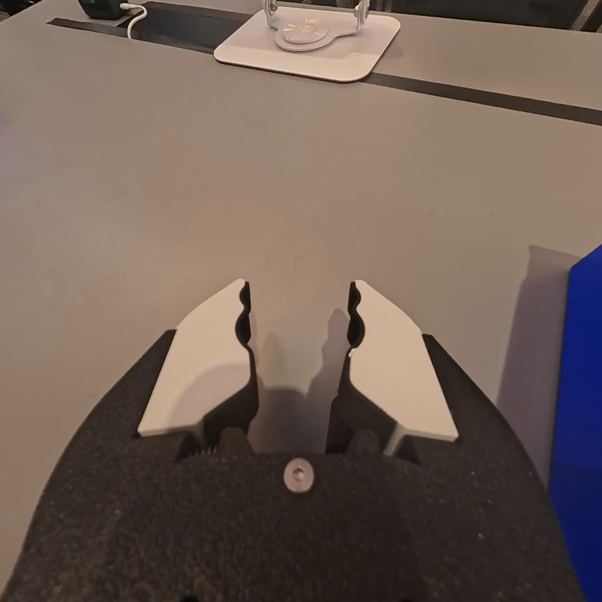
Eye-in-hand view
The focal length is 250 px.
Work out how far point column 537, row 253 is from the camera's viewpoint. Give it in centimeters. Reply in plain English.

It's 18.7 centimeters away.

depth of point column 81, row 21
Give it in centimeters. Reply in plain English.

45.3 centimeters.

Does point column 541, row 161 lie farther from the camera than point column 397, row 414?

yes

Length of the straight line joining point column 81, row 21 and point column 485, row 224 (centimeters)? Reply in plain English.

74.1 centimeters

